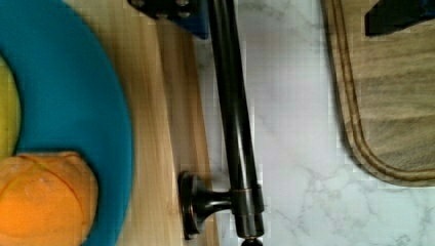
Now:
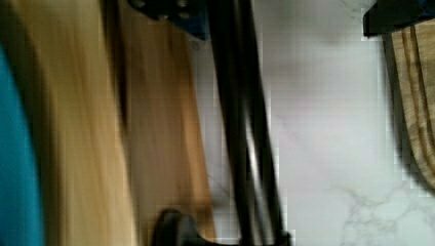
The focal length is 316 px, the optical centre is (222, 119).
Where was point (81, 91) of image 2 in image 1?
[146, 95]
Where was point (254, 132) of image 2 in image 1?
[240, 122]
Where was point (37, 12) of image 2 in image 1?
[122, 52]
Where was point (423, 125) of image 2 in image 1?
[355, 123]
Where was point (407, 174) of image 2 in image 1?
[348, 158]
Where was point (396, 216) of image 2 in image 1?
[340, 187]
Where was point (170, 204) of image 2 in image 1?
[186, 168]
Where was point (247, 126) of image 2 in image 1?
[236, 119]
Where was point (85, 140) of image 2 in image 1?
[148, 121]
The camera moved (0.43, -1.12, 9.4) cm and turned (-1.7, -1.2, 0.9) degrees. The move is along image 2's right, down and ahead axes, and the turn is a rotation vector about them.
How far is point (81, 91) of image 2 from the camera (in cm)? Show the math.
In image 1: (146, 95)
Lens distortion: small
Corrected for the turn = (146, 95) rotated by (1.7, 1.2, -0.9) degrees = (152, 87)
Shift in x = 152 − 81 = 71 px
Pixels from centre = 152 − 222 = -70 px
Depth = (focal length × move right − pixels from centre × move ahead) / shift = (316 × 0.43 − (-70) × 9.4) / 71 = (135.88 − (-658)) / 71 = 793.88 / 71 = 11.2 cm
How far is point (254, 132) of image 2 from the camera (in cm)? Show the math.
In image 1: (240, 122)
Lens distortion: small
Corrected for the turn = (240, 122) rotated by (1.7, 1.2, -0.9) degrees = (247, 112)
Shift in y = 112 − 132 = -20 px
Pixels from centre = 112 − 119 = -7 px
Depth = (focal length × move down − pixels from centre × move ahead) / shift = (316 × (-1.12) − (-7) × 9.4) / (-20) = (-353.92 − (-65.8)) / (-20) = -288.12 / (-20) = 14.4 cm
